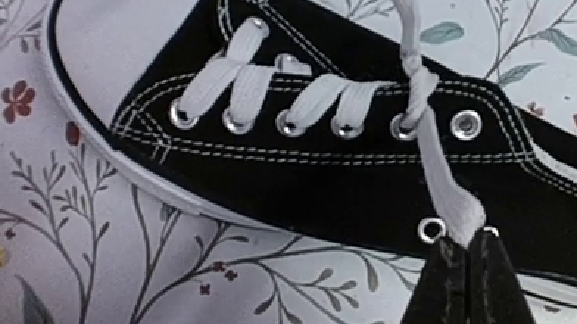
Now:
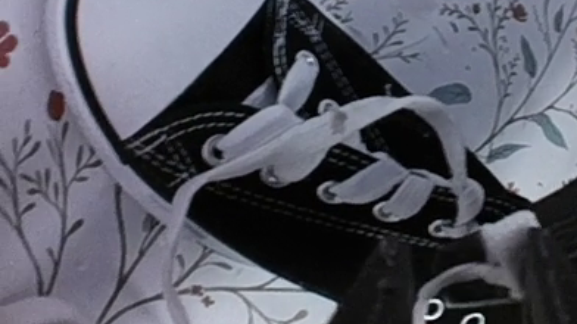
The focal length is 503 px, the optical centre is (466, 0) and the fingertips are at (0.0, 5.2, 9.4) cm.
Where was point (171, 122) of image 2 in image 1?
[136, 96]
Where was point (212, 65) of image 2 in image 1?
[167, 46]
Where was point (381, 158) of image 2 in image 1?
[324, 76]
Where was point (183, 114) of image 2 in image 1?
[144, 86]
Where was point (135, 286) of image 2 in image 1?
[162, 273]
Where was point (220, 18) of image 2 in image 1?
[170, 8]
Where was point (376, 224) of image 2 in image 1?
[345, 148]
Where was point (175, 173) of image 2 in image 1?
[152, 142]
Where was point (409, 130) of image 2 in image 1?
[368, 57]
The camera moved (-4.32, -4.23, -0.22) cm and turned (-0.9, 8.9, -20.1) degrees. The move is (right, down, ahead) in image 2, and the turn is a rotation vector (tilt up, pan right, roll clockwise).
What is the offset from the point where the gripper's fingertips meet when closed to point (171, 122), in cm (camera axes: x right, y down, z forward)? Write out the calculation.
Match in image 1: (136, 96)
Lens distortion: too large to triangulate
Depth by eye ≈ 11.1 cm
Right of the camera ≈ -7.6 cm
Down from the camera ≈ 3.1 cm
Offset = (right, down, depth) − fingertips = (-7.6, 3.1, 11.1) − (0.0, 5.2, 9.4) = (-7.6, -2.1, 1.7) cm
Between the fingers? no
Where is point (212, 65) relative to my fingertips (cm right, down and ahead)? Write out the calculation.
Match in image 1: (167, 46)
Lens distortion: too large to triangulate
Depth by eye ≈ 12.5 cm
Right of the camera ≈ -7.0 cm
Down from the camera ≈ 1.8 cm
Offset = (right, down, depth) − fingertips = (-7.0, 1.8, 12.5) − (0.0, 5.2, 9.4) = (-7.0, -3.4, 3.1) cm
Between the fingers? no
